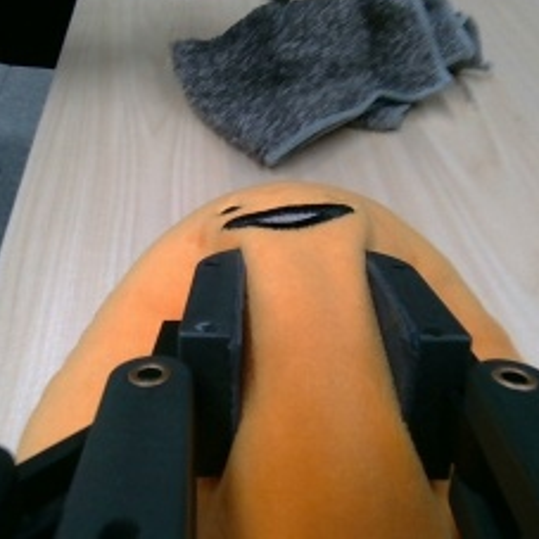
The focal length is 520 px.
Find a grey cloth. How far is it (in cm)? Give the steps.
Pixel: (328, 60)
Edge pixels: (194, 107), (473, 24)
Apparent span = √((473 − 194)² + (107 − 24)²) = 291 px
True span ≈ 17.6 cm
Distance from the camera = focal length × true span / apparent span = 520 × 17.6 / 291 = 31.5 cm
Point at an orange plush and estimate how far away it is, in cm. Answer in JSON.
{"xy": [321, 478], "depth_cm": 7.5}
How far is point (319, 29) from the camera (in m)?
0.292
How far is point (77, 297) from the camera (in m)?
0.221
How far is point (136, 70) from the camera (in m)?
0.343
